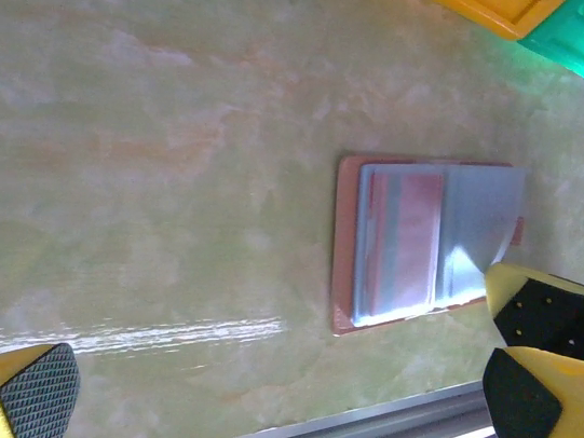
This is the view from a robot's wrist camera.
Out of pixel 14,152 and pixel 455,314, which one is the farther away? Pixel 455,314.
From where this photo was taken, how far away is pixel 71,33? 0.163 metres.
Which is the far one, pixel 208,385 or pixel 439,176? Pixel 439,176.
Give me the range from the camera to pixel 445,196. 0.274 metres.
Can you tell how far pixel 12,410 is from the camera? 0.071 metres.
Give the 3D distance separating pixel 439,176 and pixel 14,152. 0.229 metres.
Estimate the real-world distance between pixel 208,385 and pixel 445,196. 0.181 metres.
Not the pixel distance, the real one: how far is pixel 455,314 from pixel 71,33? 0.293 metres.
